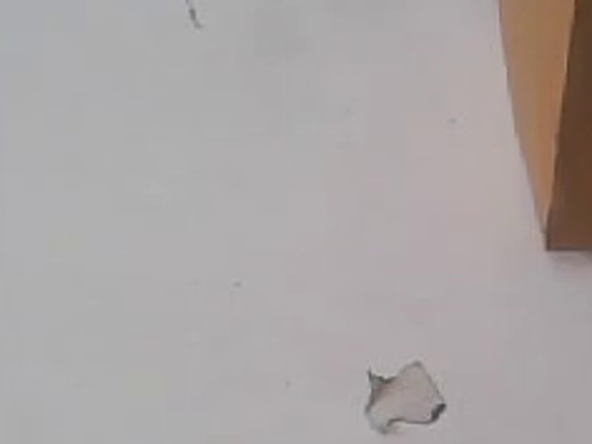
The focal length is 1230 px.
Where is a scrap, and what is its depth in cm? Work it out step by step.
Location: (405, 395)
Endpoints: (365, 404), (439, 389)
Size in pixels = sqrt((439 - 365)**2 + (404 - 389)**2) = 76 px
Actual size ~ 2.1 cm
Distance from the camera = focal length * actual size / size in pixels = 1230 * 2.1 / 76 = 34.0 cm
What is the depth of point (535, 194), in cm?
38.8
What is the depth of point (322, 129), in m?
0.44
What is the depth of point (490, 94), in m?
0.46
